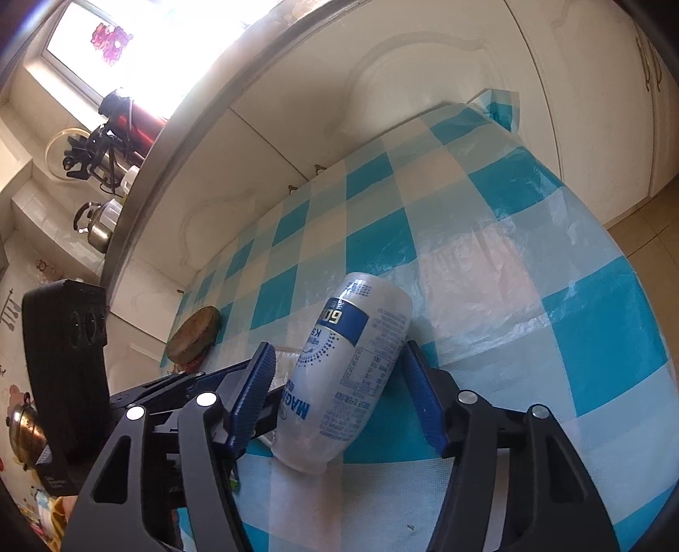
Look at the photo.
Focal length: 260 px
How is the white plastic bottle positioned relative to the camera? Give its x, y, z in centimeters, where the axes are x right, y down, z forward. (-0.2, 4.1, 9.9)
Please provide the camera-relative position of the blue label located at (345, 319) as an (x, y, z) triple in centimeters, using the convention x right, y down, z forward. (0.2, 1.6, 10.8)
